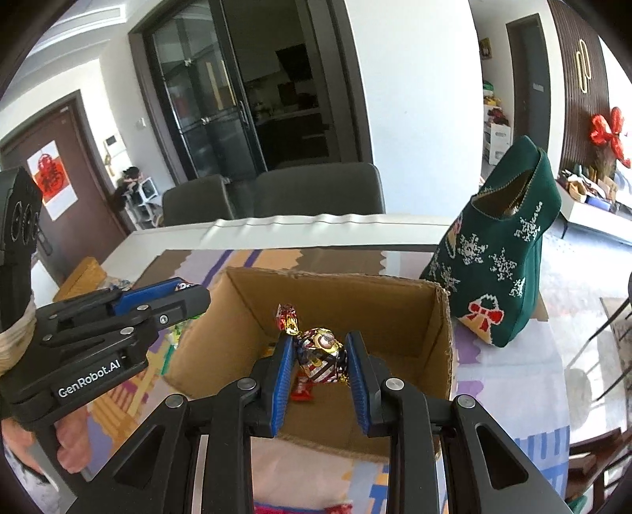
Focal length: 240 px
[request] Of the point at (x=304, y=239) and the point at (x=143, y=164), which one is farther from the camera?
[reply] the point at (x=143, y=164)
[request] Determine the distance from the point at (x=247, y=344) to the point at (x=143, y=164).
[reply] 213.7 centimetres
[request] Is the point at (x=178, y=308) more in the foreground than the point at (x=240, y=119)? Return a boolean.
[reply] true
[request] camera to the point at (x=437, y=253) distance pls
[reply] 30.8 centimetres
